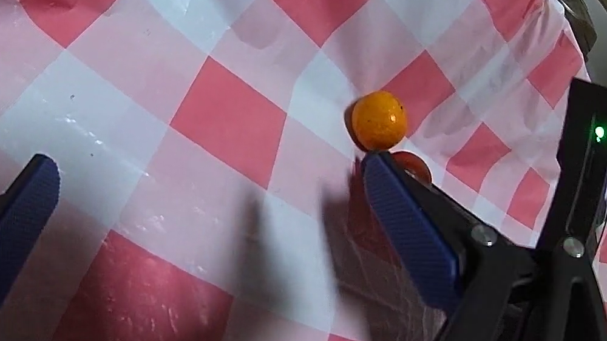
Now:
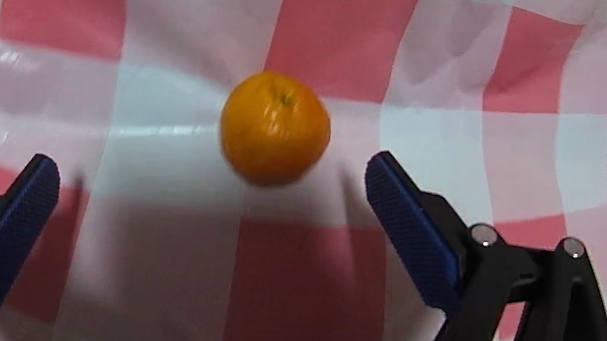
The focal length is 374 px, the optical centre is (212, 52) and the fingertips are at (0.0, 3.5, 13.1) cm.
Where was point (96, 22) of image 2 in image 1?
[320, 20]
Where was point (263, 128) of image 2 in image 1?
[388, 116]
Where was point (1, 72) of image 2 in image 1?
[252, 11]
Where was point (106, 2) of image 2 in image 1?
[334, 15]
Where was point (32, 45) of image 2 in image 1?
[279, 7]
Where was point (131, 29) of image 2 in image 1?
[334, 36]
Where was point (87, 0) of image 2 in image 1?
[324, 6]
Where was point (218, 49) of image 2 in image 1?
[367, 72]
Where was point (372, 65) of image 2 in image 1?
[414, 116]
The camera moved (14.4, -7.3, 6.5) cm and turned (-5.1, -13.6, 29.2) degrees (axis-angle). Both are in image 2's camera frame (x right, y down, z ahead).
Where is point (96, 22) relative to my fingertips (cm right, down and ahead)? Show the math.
Match in image 1: (320, 20)
Lens distortion: small
Corrected for the turn = (320, 20) rotated by (5.1, 13.6, -29.2) degrees = (381, -96)
Shift in x = 381 - 96 = 285 px
Pixels from centre = 381 - 212 = 169 px
Depth = (focal length * move right - pixels from centre * move ahead) / shift = (374 * 14.4 - 169 * 6.5) / 285 = (5385.6 - 1098.5) / 285 = 4287.1 / 285 = 15.0 cm
Right of the camera = (x - centre x) * depth / focal length = (96 - 212) * 15.0 / 374 = -4.7 cm
Down from the camera = (y - centre y) * depth / focal length = (22 - 52) * 15.0 / 374 = -1.2 cm
From the fingertips = (right, down, depth) - fingertips = (-4.7, -1.2, 15.0) - (0.0, 3.5, 13.1) = (-4.7, -4.7, 1.9) cm
Between the fingers? no
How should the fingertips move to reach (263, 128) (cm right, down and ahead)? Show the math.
Match in image 1: (388, 116)
Lens distortion: too large to triangulate
Depth by eye ~ 11.8 cm
Right of the camera = (x - centre x) * depth / focal length = (263 - 212) * 11.8 / 374 = 1.6 cm
Down from the camera = (y - centre y) * depth / focal length = (128 - 52) * 11.8 / 374 = 2.4 cm
From the fingertips = (right, down, depth) - fingertips = (1.6, 2.4, 11.8) - (0.0, 3.5, 13.1) = (1.6, -1.1, -1.3) cm
Between the fingers? maybe
